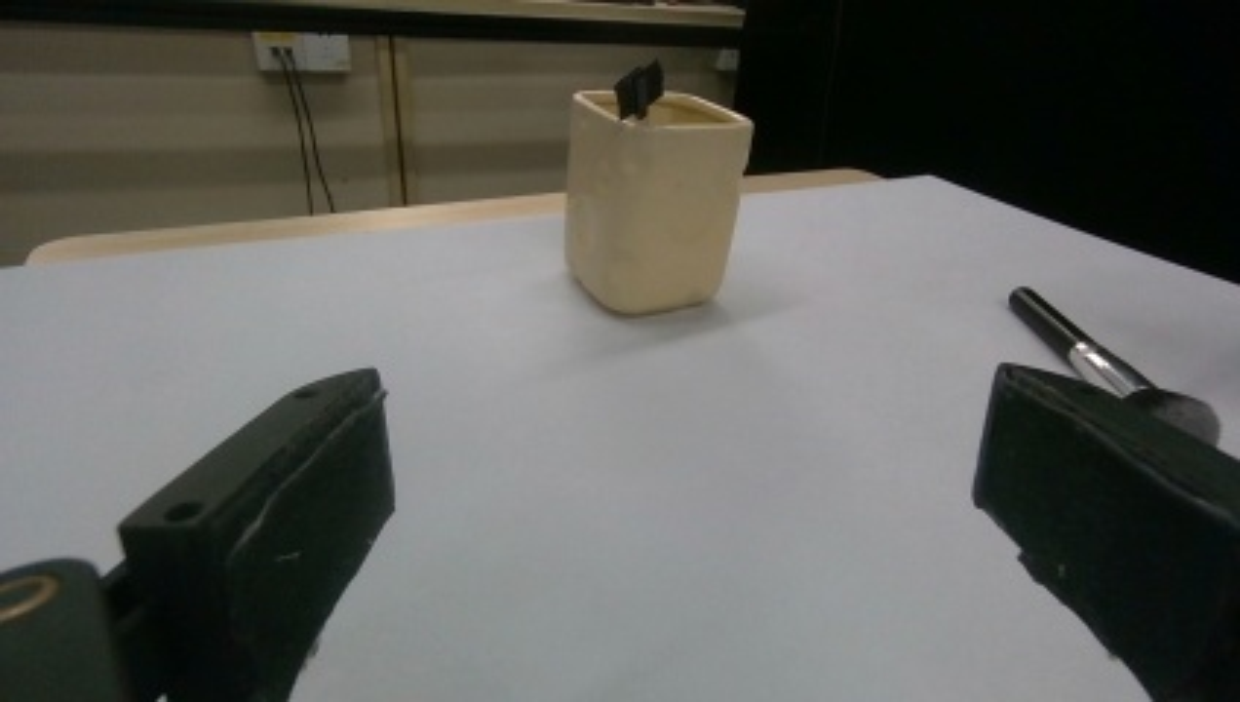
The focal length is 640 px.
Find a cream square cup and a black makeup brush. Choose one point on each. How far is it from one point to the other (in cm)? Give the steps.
Cream square cup: at (656, 200), depth ≈ 32.3 cm
Black makeup brush: at (1101, 361), depth ≈ 34.2 cm
Gap across the image ≈ 25.8 cm
Depth gap = 34.2 − 32.3 = 1.9 cm
Straight-line distance = √(gap across the image² + depth gap²) = √(25.8² + 1.9²) = 25.9 cm
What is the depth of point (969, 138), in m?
1.154
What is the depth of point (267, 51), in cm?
120.8
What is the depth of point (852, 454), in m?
0.278
